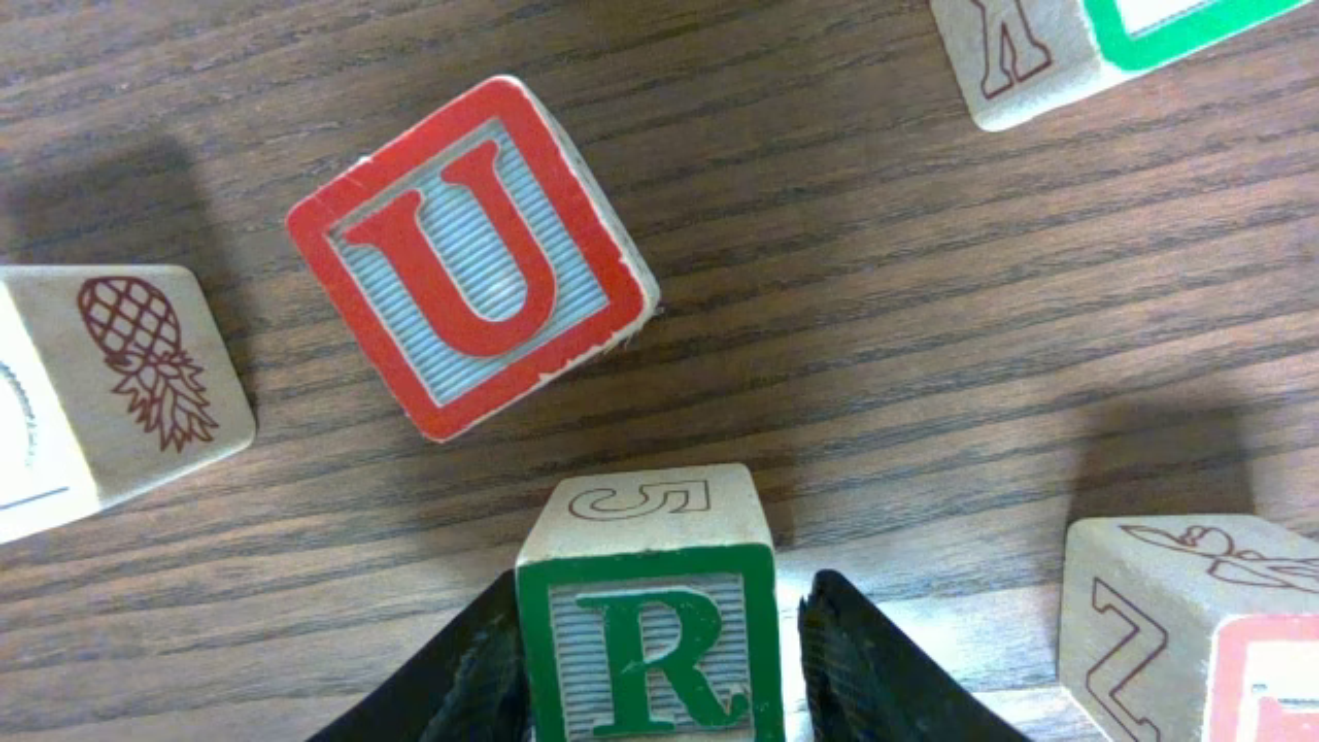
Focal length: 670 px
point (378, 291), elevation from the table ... 30 millimetres
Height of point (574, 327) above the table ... 30 millimetres
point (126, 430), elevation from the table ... 22 millimetres
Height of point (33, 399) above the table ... 30 millimetres
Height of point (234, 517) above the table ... 0 millimetres
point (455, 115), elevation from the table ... 30 millimetres
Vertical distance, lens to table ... 101 millimetres
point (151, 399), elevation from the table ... 17 millimetres
